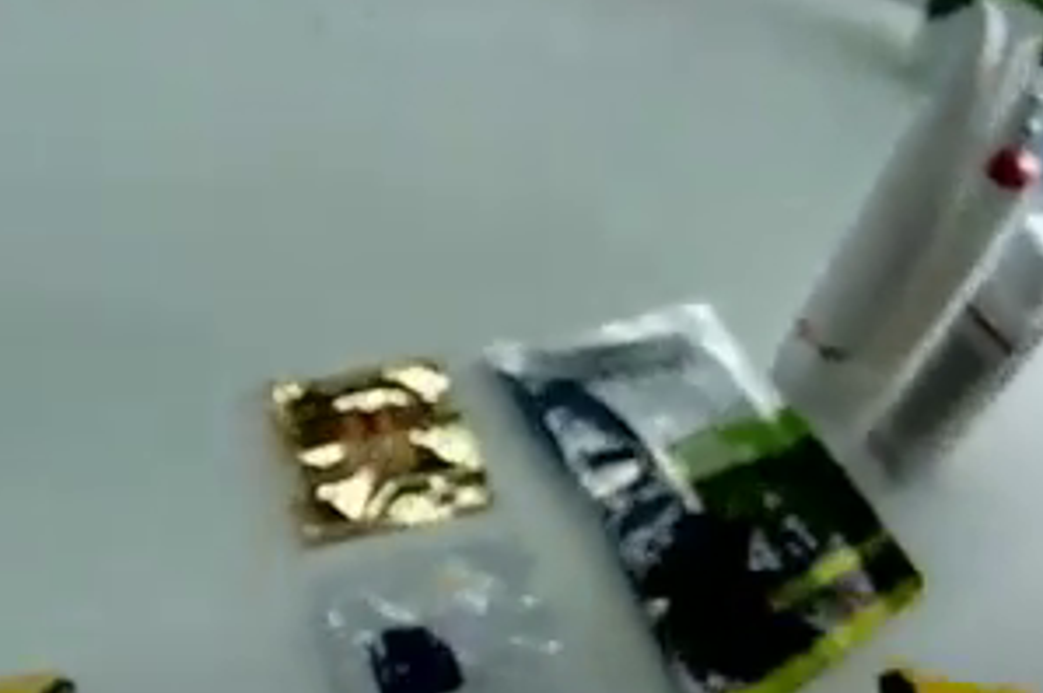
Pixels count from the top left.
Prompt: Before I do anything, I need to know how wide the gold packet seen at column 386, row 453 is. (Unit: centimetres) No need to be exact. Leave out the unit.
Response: 6

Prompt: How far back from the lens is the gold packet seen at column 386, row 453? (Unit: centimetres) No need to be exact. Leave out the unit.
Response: 24

